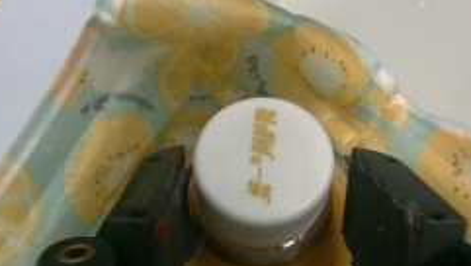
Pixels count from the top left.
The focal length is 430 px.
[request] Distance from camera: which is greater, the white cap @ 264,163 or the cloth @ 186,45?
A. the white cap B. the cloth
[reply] B
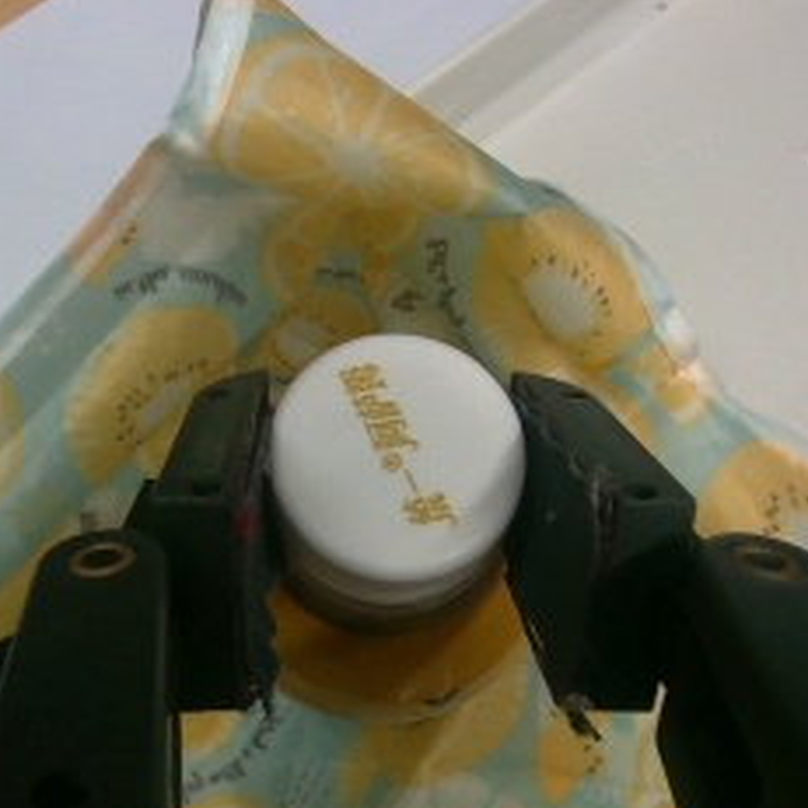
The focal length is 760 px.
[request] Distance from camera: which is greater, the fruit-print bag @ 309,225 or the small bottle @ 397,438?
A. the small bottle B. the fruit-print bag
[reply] B
